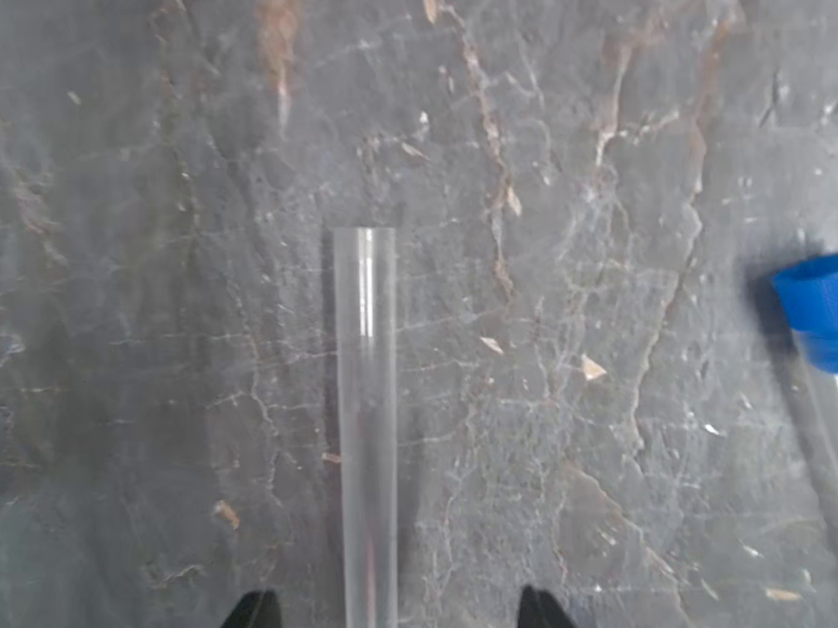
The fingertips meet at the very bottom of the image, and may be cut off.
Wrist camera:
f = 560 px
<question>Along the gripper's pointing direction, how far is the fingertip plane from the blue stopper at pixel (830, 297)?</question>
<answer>About 0.037 m along the axis.</answer>
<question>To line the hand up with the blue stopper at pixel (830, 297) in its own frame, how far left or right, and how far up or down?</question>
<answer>You'd move 0.086 m to the right and 0.041 m up.</answer>
